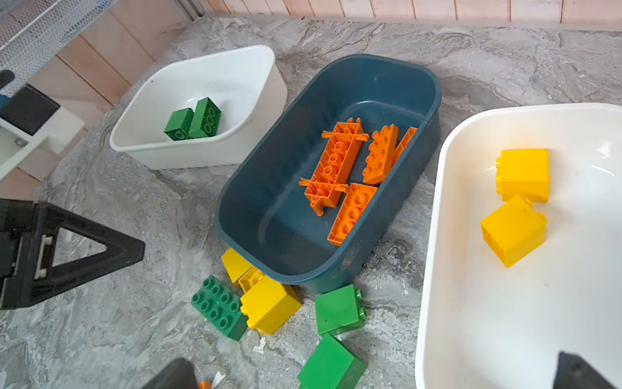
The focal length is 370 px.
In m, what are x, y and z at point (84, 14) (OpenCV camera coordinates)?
(-0.382, -0.294, 0.690)

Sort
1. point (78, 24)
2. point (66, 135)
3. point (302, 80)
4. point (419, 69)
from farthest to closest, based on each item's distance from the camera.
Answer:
point (78, 24) > point (302, 80) > point (419, 69) > point (66, 135)

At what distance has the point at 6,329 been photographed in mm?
551

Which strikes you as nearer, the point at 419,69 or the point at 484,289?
the point at 484,289

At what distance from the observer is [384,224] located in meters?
0.35

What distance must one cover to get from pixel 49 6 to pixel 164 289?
22.18 inches

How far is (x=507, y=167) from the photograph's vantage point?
0.988ft

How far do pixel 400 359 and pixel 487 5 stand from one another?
437 millimetres

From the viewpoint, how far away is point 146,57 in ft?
2.84

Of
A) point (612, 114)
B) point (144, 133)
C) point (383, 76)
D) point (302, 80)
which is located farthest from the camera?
point (144, 133)

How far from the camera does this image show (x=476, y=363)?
26.9 centimetres

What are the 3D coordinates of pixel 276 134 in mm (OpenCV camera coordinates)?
(-36, -63, 420)

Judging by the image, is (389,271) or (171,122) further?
(171,122)

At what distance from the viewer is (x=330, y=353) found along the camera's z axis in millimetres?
299

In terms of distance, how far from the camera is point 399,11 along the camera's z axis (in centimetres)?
55.9

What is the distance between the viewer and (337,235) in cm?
37.7

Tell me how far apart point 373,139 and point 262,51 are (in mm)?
211

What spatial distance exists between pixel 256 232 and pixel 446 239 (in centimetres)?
21.8

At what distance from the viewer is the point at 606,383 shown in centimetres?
7.1

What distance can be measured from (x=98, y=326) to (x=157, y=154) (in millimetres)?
199

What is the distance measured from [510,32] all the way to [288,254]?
36.9cm

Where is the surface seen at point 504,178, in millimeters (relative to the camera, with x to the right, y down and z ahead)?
(169, -13, 298)

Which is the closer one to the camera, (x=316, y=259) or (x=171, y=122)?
(x=316, y=259)
